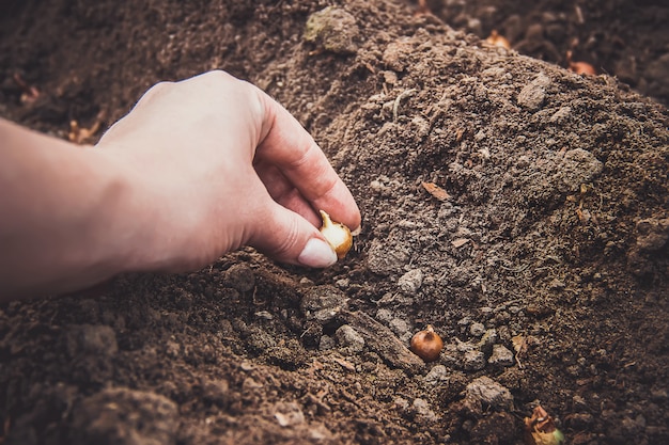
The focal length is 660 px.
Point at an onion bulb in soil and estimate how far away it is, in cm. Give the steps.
Pixel: (336, 235)
Opposite edges: (321, 210), (346, 252)
Span in pixels = √((346 - 321)² + (252 - 210)²) = 49 px
Actual span ≈ 2.3 cm
Depth = focal length × actual span / span in pixels = 660 × 2.3 / 49 = 31.0 cm
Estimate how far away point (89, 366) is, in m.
0.242
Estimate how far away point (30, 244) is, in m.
0.220
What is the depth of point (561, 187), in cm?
30.2
